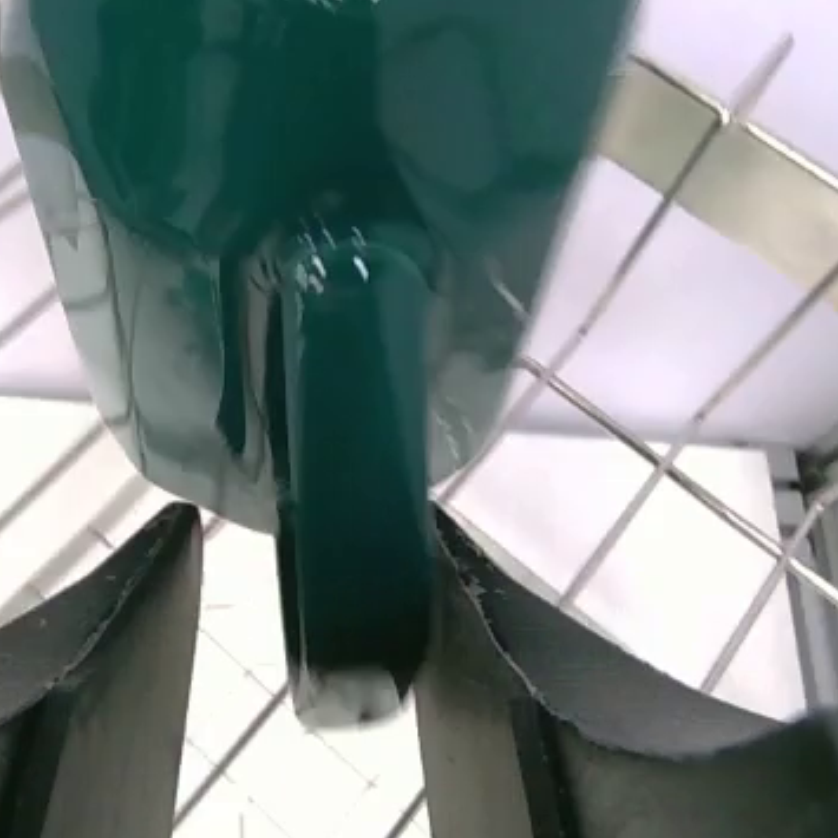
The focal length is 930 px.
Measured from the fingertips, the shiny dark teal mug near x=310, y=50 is 0.079 m away.
